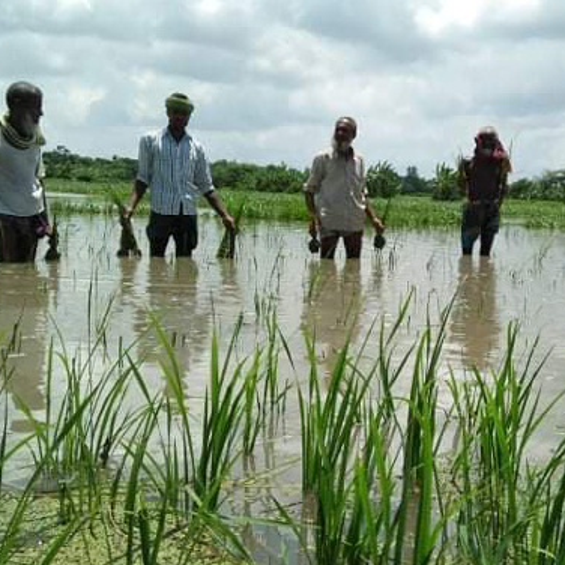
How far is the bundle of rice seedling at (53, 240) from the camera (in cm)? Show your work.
Edges: (56, 218), (50, 261)
True size ≈ 32.4 cm
Size in pixels = √((56 - 50)² + (261 - 218)²) = 43 px
Focal length ≈ 1020 px
Distance = focal length × true size / size in pixels = 1020 × 32.4 / 43 = 768.6 cm
